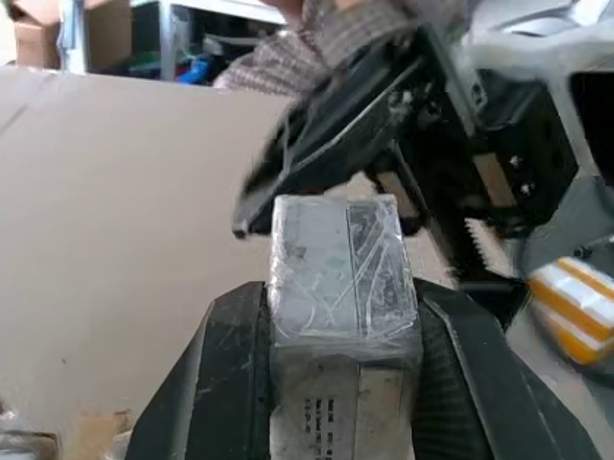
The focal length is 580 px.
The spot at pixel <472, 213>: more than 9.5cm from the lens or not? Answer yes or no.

yes

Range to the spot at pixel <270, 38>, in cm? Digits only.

92.8

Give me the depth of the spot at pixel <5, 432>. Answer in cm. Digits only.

17.3

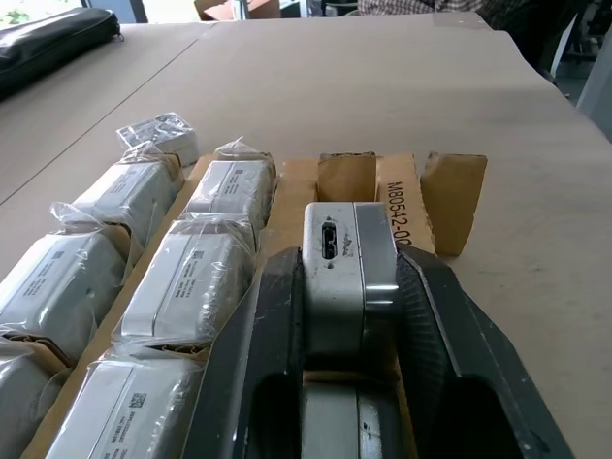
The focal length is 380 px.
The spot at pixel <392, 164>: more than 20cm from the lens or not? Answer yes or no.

no

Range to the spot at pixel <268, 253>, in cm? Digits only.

13.1

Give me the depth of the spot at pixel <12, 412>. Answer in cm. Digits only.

9.0

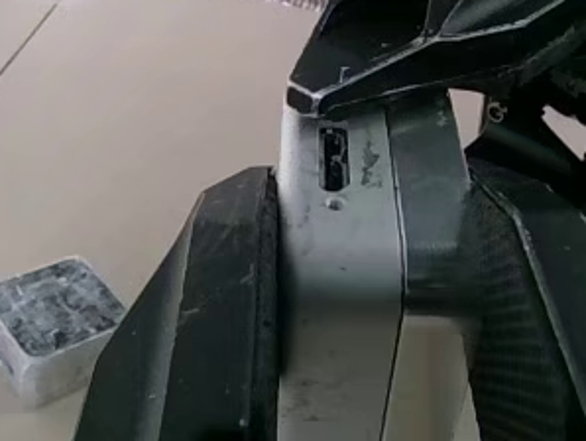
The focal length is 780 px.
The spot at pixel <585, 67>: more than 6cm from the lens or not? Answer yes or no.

yes

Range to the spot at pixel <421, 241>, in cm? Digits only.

8.3

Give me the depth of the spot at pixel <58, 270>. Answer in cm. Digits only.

28.8

